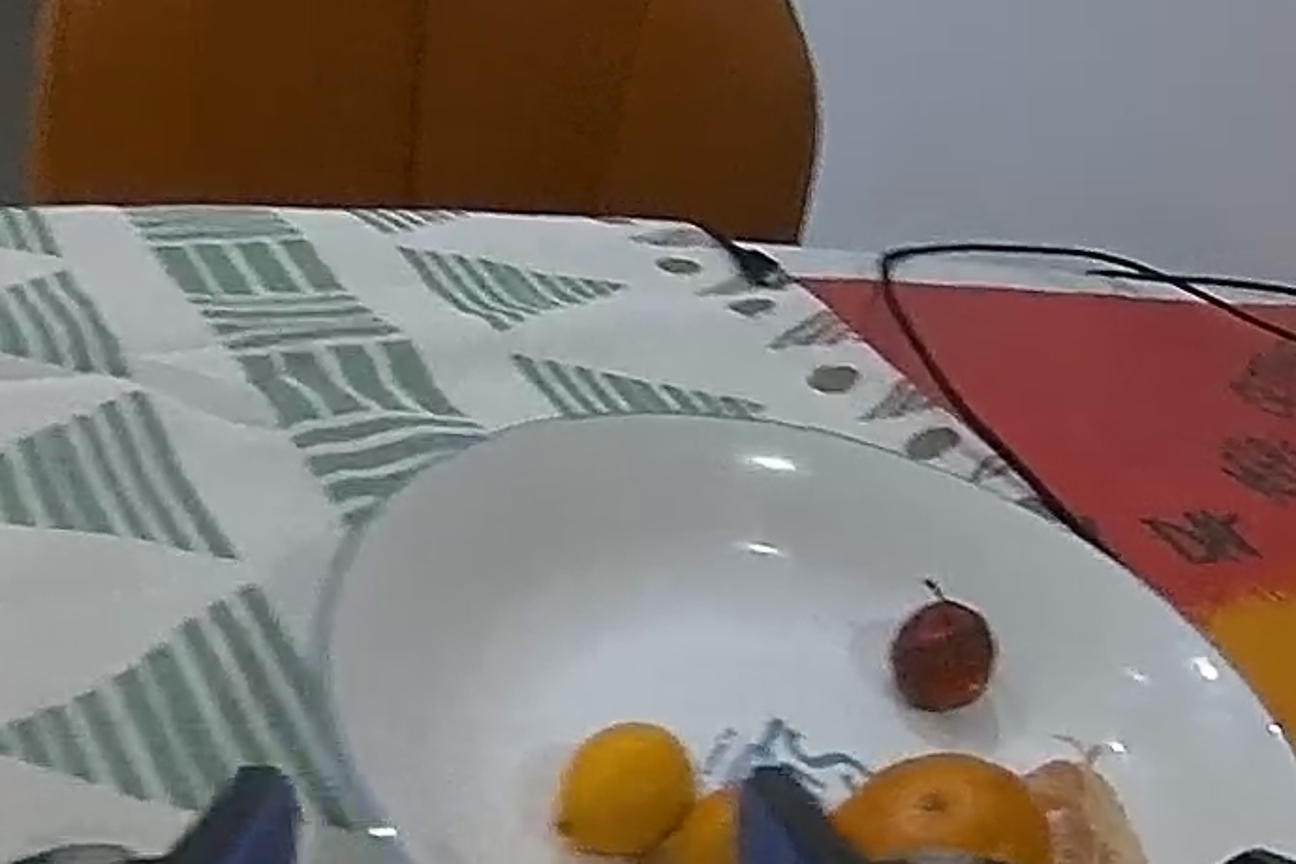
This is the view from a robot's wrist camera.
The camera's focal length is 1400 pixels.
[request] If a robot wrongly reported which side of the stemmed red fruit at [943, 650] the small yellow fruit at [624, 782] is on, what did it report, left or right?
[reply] right
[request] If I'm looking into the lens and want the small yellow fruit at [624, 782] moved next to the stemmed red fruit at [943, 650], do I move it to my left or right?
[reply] left
